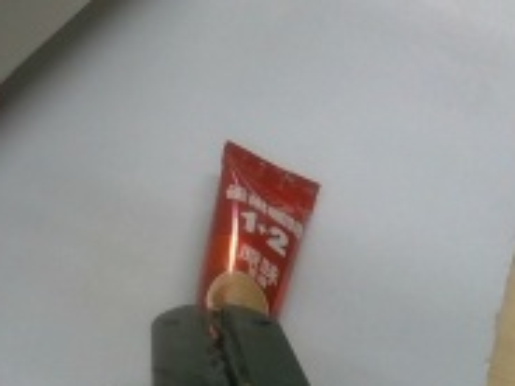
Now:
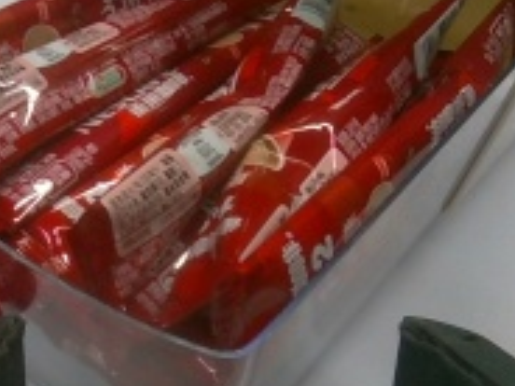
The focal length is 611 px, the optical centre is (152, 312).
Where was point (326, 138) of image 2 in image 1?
out of view
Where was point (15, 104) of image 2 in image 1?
out of view
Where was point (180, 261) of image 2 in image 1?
out of view
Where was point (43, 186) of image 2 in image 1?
out of view
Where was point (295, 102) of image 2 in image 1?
out of view
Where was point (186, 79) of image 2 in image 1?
out of view
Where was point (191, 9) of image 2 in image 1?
out of view
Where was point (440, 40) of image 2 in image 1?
out of view
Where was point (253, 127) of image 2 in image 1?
out of view
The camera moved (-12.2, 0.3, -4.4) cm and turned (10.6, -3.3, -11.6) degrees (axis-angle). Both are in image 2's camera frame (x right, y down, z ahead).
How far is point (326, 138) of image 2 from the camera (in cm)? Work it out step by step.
Same point in image 1: out of view, so can't triangulate
Estimated depth ≈ 14.4 cm
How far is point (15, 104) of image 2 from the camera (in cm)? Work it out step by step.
Same point in image 1: out of view, so can't triangulate
Estimated depth ≈ 15.3 cm
